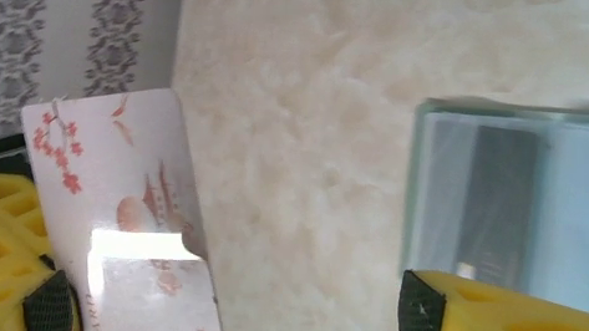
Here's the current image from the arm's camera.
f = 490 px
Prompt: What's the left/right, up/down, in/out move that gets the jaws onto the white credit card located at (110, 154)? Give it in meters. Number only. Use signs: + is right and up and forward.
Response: [-0.027, 0.017, 0.023]

